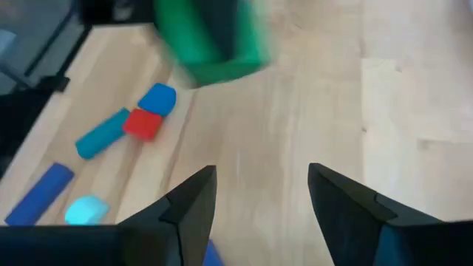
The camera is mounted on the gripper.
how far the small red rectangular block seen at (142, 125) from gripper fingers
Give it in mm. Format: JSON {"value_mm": 197}
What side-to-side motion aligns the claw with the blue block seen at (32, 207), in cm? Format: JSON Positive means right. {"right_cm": -23.1}
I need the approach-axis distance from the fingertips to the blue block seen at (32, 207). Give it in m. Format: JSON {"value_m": 0.114}
